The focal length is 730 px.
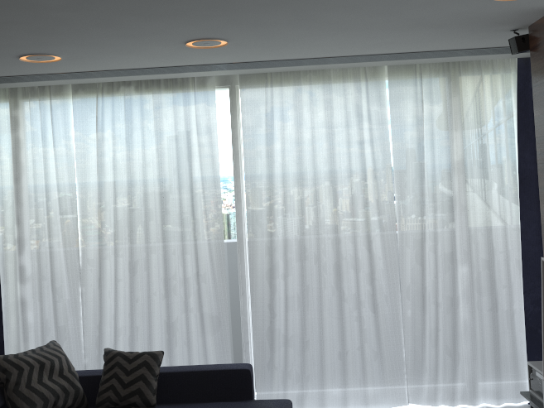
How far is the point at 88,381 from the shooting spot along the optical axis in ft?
16.2

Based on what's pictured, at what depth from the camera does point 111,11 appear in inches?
133

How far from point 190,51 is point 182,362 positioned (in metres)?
2.44

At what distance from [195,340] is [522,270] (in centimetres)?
249

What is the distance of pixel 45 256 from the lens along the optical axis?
220 inches

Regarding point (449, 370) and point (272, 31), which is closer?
point (272, 31)

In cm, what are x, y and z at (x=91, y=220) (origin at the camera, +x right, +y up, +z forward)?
(-138, -13, 559)

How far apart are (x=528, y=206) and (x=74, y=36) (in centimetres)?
347

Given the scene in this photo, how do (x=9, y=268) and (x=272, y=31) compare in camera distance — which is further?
(x=9, y=268)

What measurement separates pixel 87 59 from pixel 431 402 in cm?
347

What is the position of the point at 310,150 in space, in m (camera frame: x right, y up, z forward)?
(0.29, 0.41, 5.49)

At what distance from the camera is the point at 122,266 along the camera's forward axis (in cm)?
560

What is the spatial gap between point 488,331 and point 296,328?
1422 millimetres

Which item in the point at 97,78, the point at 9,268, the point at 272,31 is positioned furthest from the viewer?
the point at 9,268

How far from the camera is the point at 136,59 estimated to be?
4588mm

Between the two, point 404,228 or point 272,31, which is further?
point 404,228

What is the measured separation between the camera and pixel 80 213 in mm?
5561

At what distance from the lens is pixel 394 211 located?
5.47 meters

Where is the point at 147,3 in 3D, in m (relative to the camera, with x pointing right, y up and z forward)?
(-0.56, 0.91, 3.27)

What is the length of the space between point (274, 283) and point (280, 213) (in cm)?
52

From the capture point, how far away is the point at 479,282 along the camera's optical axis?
552 centimetres

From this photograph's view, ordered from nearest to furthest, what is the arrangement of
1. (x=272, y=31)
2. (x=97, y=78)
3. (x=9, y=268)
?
1. (x=272, y=31)
2. (x=97, y=78)
3. (x=9, y=268)

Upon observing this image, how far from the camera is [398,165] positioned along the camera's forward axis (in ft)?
17.9
